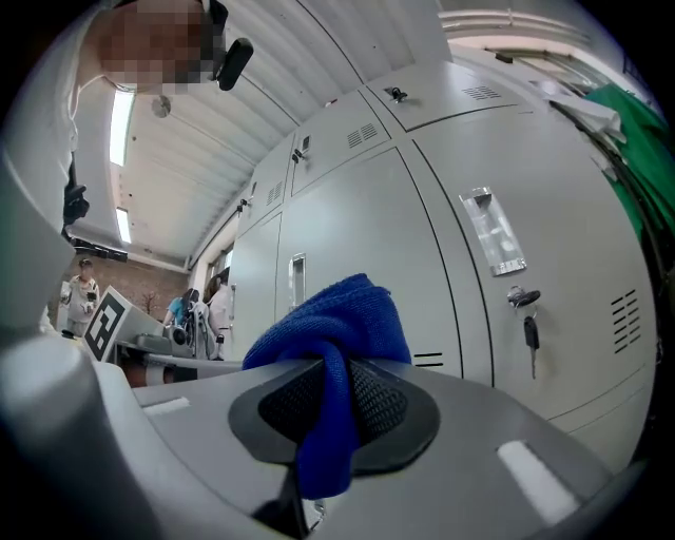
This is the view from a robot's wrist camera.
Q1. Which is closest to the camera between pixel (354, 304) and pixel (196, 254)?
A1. pixel (354, 304)

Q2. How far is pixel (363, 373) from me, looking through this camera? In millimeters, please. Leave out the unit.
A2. 82

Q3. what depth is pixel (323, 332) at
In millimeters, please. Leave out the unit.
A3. 98

